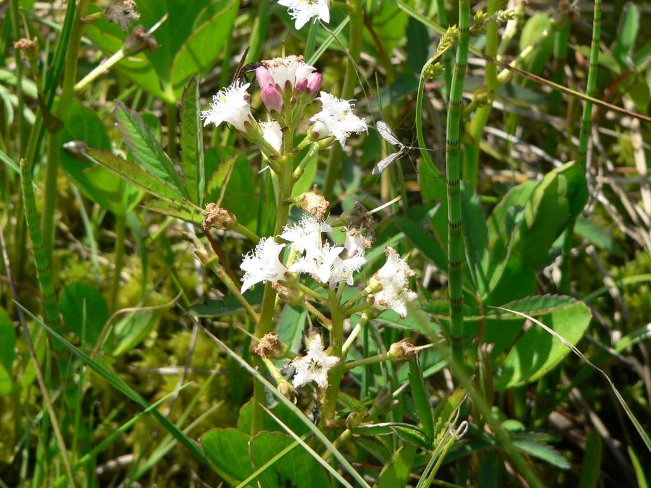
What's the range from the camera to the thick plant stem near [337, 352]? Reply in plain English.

That's 0.331 m.

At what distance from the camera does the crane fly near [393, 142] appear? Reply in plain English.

It's 0.337 m away.

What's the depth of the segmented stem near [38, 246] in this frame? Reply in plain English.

It's about 0.382 m away.

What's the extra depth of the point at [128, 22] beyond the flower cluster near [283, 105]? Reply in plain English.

Just about 0.087 m.

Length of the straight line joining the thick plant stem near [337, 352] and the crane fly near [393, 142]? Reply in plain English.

It's about 0.065 m.

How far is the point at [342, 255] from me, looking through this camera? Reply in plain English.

About 0.324 m.

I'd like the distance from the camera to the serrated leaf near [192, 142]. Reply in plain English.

The depth is 0.366 m.

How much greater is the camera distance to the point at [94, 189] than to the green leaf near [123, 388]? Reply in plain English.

That's about 0.100 m.

